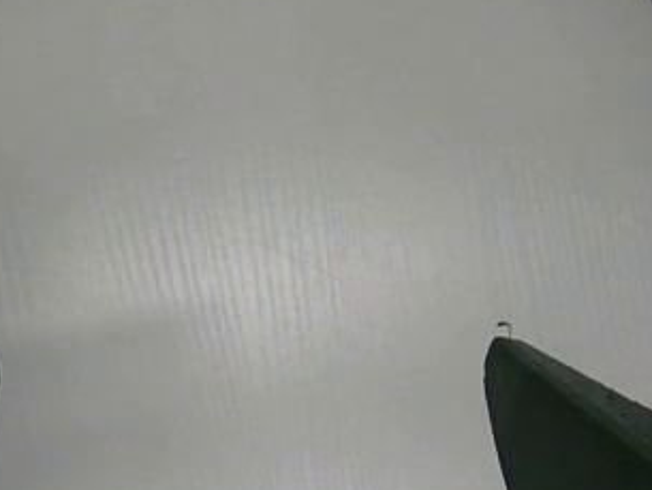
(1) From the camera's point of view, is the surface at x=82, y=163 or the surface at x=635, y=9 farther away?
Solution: surface at x=635, y=9
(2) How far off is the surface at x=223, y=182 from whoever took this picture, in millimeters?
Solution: 299
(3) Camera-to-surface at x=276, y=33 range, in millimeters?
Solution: 309
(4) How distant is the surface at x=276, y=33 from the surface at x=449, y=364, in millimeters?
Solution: 141
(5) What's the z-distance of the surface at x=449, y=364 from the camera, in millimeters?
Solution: 326
